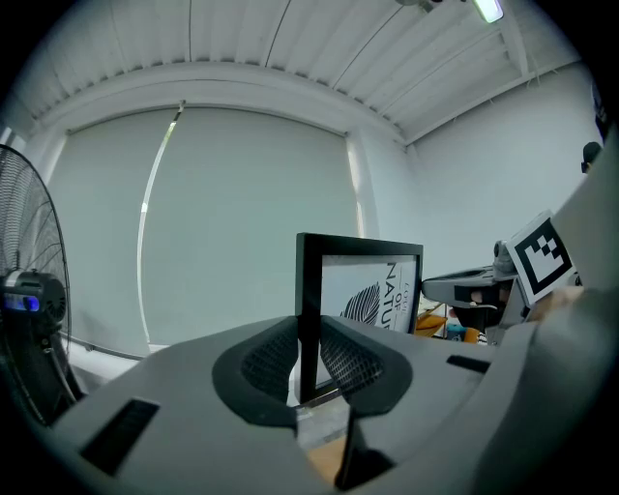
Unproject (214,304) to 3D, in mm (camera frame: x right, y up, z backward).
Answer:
(-722, -440, -929)

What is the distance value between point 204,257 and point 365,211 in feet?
5.259

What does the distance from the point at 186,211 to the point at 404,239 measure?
2.232 meters

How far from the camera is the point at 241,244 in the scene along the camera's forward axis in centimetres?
107.0

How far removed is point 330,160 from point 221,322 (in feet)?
6.274

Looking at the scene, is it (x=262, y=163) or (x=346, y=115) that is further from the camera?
(x=346, y=115)

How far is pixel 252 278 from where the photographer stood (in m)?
1.078

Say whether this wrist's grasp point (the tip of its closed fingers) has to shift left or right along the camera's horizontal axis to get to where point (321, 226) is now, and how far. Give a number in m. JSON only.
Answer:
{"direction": "right", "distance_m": 0.088}

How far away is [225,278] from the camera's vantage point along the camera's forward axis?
3.254 ft

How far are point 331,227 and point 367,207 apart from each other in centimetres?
50.0

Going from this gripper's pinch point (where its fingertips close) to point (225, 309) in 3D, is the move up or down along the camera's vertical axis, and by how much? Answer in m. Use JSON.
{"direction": "down", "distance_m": 0.437}

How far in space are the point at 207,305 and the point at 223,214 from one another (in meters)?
0.702

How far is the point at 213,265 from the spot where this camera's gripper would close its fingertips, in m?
1.131

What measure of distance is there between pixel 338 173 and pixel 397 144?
1.480m

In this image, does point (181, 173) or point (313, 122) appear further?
point (313, 122)

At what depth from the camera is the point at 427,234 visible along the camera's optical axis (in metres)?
1.973

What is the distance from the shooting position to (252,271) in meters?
1.085

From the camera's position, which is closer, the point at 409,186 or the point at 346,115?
the point at 346,115

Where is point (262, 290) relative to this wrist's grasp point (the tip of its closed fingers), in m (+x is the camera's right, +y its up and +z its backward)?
(-0.395, -0.308, -0.989)

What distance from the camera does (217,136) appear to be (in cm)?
103.7

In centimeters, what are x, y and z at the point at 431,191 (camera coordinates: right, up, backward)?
(190.8, 84.3, -187.3)

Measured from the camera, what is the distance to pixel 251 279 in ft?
3.520

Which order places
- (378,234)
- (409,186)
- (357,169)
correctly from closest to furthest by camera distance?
(378,234) → (357,169) → (409,186)

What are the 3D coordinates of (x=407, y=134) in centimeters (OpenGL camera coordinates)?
(165.1, 189.8, -190.1)

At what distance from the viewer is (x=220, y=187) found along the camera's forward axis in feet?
3.390

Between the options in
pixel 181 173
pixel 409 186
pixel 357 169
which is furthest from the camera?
pixel 409 186

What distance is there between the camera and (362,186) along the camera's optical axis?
1.601m
